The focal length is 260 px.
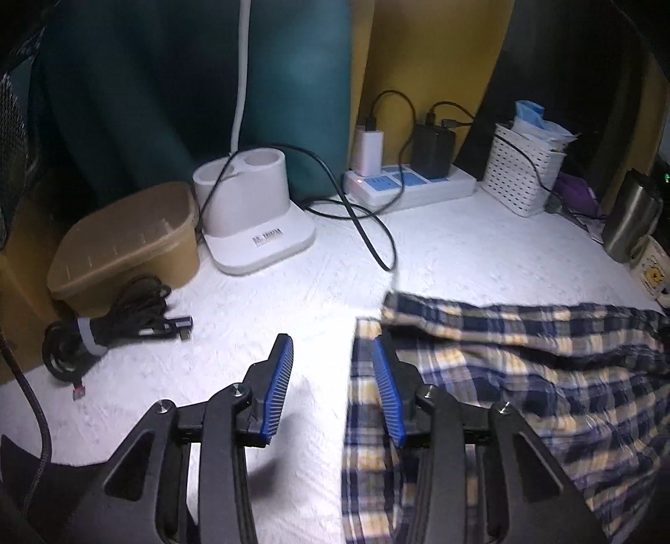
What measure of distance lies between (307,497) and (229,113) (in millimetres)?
294

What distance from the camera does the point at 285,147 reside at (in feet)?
0.748

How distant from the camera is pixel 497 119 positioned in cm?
26.4

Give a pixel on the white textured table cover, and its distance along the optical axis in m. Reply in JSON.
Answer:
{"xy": [482, 259], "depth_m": 0.239}

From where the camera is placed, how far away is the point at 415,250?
245mm

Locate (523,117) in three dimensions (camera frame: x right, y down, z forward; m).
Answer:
(0.251, -0.210, 0.218)

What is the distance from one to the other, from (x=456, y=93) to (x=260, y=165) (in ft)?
0.865

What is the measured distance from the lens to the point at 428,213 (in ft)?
0.956

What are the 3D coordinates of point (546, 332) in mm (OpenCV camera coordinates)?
(165, 42, 145)

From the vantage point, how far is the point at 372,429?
4.84 inches

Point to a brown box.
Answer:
[129,246]

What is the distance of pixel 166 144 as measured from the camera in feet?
0.613

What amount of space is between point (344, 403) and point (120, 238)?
0.216 metres

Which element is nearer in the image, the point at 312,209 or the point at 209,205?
the point at 209,205

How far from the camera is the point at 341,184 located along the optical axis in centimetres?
30.6

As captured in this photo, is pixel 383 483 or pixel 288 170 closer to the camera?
pixel 383 483

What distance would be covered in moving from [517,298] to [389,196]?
0.176 meters

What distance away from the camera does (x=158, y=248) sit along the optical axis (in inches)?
6.34
